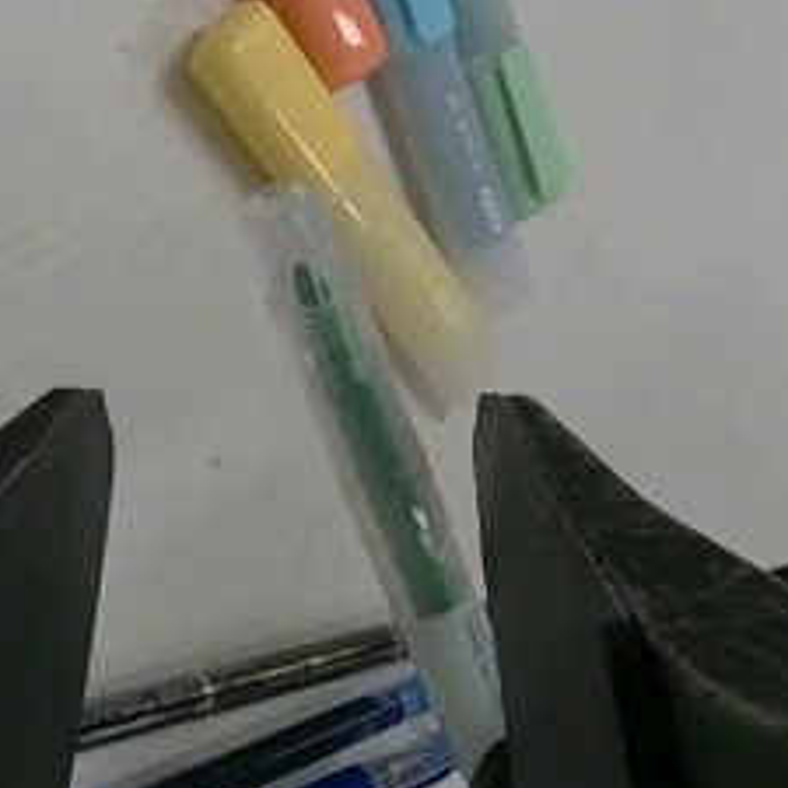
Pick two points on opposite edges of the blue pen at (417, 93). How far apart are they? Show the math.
Real size ≈ 2.3 cm
Edge pixels: (381, 105), (468, 79)
Size in pixels = √((468 - 381)² + (105 - 79)²) = 91 px
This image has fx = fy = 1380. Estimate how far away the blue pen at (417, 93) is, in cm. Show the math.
Distance from the camera = focal length · real size / size in pixels = 1380 · 2.3 / 91 = 34.9 cm
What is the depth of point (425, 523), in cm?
15.0
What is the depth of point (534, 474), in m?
0.114
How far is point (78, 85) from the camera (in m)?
0.281
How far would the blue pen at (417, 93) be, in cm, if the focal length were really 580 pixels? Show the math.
Distance from the camera = focal length · real size / size in pixels = 580 · 2.3 / 91 = 14.7 cm
